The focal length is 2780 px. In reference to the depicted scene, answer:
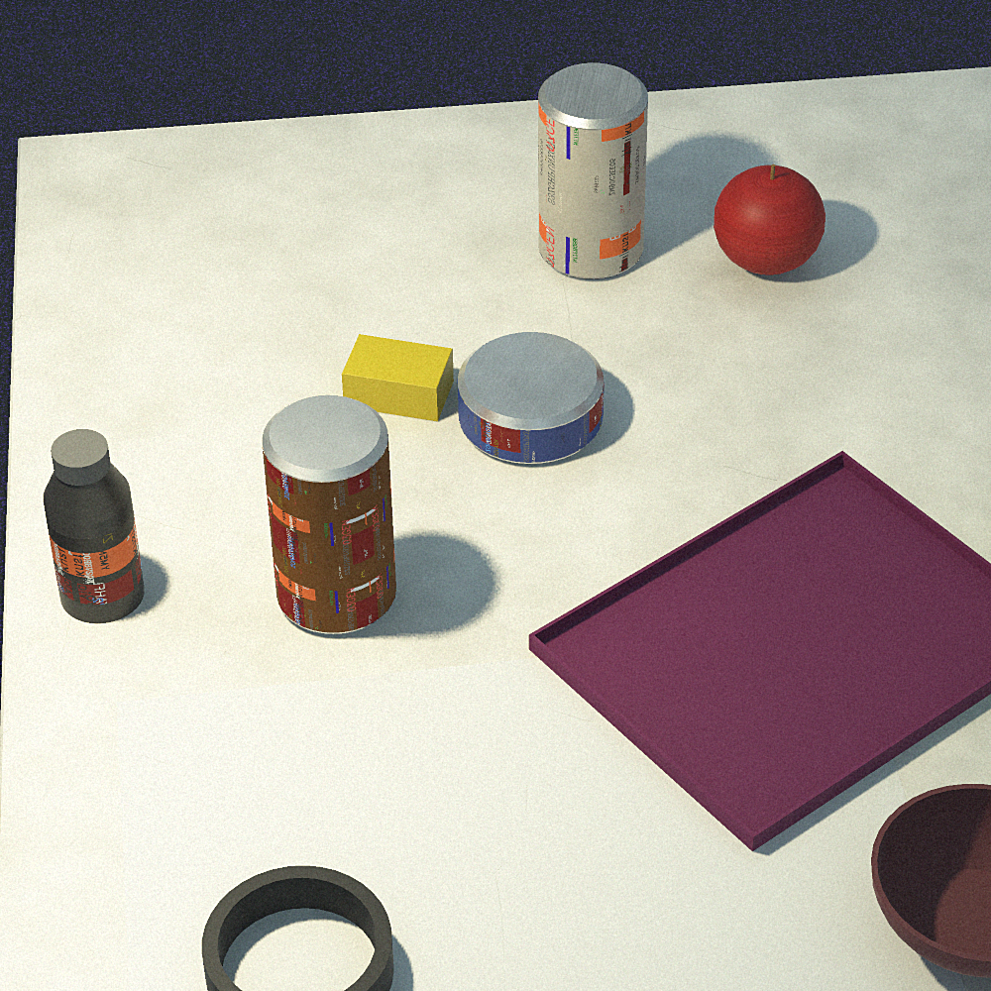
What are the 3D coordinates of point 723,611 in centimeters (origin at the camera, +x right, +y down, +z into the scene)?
(12.5, 6.3, 151.4)

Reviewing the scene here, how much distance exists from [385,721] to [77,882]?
18.4 cm

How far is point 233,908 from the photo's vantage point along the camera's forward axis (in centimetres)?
134.6

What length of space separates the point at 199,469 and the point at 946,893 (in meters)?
0.506

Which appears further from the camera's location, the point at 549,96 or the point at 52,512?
the point at 549,96

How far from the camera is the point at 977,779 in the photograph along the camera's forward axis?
1.430m

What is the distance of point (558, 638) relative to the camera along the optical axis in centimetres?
150.1

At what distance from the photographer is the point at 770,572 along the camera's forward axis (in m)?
1.535

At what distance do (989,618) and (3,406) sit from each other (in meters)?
1.728

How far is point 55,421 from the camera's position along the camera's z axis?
1.638 metres

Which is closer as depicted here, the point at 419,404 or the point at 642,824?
the point at 642,824

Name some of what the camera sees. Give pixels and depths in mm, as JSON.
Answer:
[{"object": "bottle", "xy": [92, 530], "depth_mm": 1470}, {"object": "can", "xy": [592, 170], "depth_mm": 1664}]

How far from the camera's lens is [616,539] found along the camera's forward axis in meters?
1.560

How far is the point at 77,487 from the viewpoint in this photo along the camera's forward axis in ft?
4.787

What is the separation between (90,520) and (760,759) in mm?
373

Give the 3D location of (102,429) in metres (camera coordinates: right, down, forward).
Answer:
(-0.231, -0.039, 1.632)

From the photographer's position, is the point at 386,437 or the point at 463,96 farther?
the point at 463,96

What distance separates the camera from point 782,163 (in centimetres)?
181.2
